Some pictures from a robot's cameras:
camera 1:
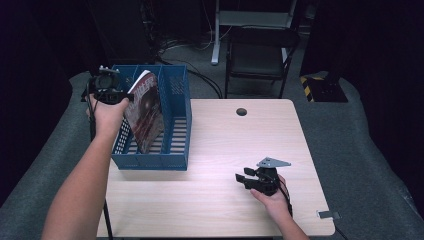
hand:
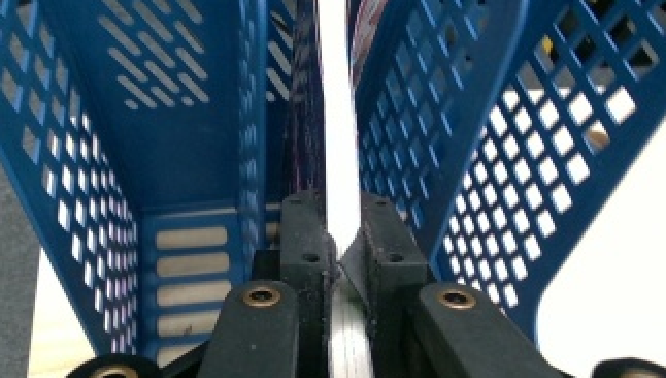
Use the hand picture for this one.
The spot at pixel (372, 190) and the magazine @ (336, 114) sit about twenty centimetres from each other.
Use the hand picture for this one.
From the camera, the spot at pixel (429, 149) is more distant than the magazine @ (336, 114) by twelve centimetres.
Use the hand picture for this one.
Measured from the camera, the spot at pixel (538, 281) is twenty-seven centimetres away.
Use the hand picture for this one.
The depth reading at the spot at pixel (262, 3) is thirteen centimetres.
